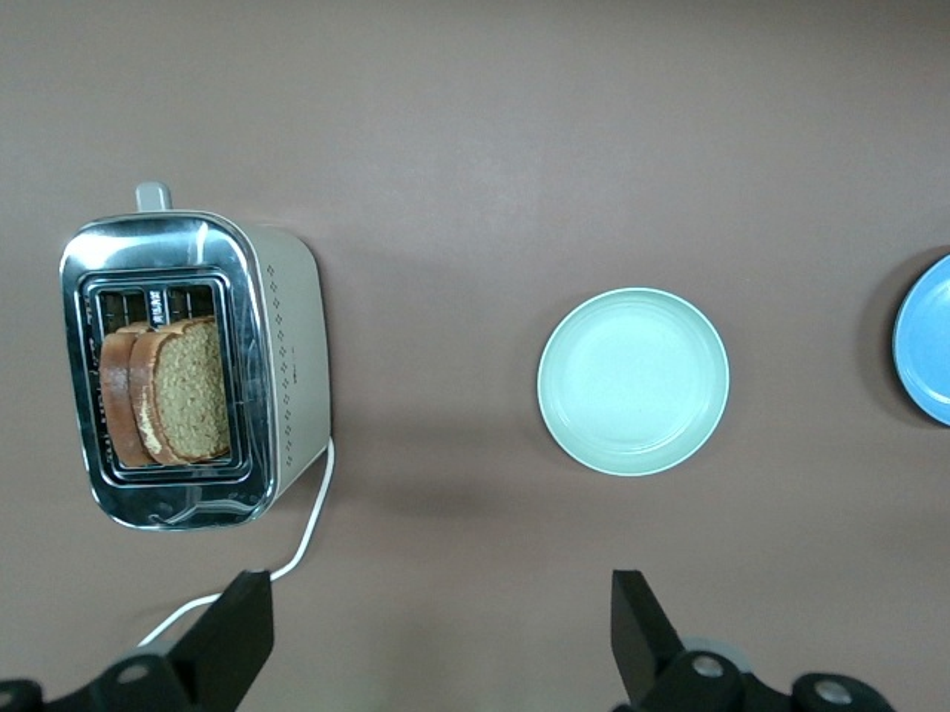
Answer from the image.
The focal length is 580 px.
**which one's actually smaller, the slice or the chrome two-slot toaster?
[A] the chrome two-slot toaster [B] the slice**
[B] the slice

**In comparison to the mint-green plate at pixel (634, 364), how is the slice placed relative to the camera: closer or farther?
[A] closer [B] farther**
[A] closer

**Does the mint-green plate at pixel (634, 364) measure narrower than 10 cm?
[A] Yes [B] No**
[B] No

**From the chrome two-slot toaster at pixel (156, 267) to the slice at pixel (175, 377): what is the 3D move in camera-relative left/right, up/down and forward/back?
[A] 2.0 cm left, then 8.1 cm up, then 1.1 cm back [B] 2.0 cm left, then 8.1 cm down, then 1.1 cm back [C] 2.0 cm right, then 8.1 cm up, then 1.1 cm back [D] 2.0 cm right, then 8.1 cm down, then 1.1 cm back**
[D] 2.0 cm right, then 8.1 cm down, then 1.1 cm back

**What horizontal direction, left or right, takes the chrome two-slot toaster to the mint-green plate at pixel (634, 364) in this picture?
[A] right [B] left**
[A] right

